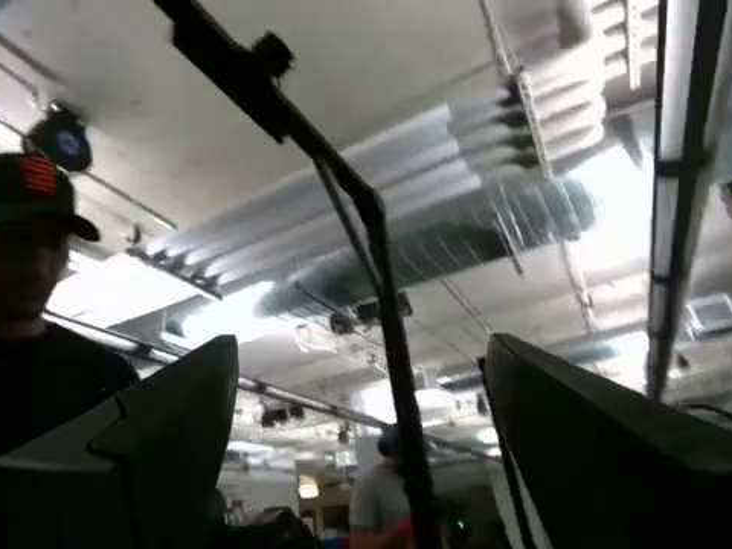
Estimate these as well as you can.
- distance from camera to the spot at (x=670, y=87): 61.4 in
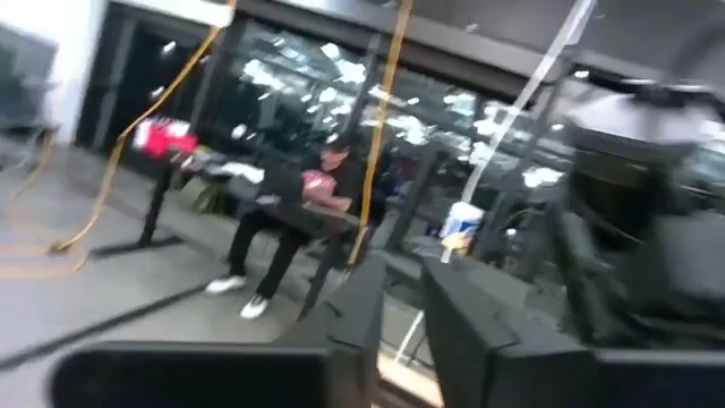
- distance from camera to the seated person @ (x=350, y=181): 109.0 in
